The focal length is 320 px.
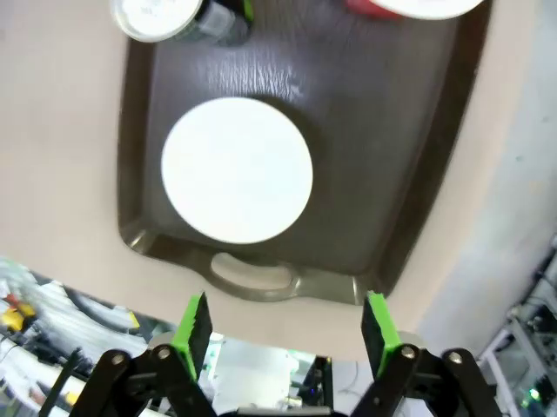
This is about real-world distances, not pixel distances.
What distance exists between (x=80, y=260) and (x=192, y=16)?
359 millimetres

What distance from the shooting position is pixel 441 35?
8.26 inches

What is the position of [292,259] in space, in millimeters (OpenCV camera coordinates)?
(14, 45, 320)

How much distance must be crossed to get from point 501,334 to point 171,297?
2.026 meters

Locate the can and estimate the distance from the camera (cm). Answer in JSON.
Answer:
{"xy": [170, 16], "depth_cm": 12.2}

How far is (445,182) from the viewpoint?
0.272 meters

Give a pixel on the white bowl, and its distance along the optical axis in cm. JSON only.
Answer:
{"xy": [237, 169], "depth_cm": 22.0}

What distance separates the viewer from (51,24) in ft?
0.741

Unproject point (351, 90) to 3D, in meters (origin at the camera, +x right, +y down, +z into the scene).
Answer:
(0.059, -0.102, 0.241)

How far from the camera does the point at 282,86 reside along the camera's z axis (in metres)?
0.244

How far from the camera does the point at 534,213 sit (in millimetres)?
1182

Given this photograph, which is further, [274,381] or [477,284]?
[477,284]

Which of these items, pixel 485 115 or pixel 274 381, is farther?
pixel 274 381

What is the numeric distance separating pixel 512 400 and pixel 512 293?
0.735 meters

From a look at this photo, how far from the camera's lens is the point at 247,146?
212 mm

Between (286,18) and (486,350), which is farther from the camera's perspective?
(486,350)

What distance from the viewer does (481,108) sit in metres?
0.236

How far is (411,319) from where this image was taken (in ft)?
1.152

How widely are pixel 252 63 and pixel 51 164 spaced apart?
262mm
